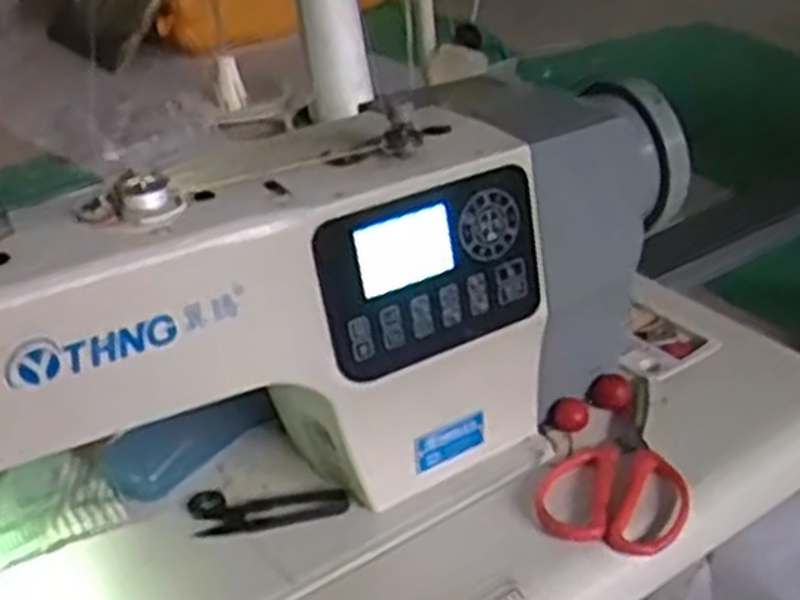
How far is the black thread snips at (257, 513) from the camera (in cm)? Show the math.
Edges: (191, 515), (350, 498)
Actual size: about 10.7 cm
Apparent size = sqrt((350 - 191)^2 + (515 - 498)^2) = 160 px
Focal length: about 1030 px
Depth = focal length * actual size / apparent size = 1030 * 10.7 / 160 = 68.9 cm
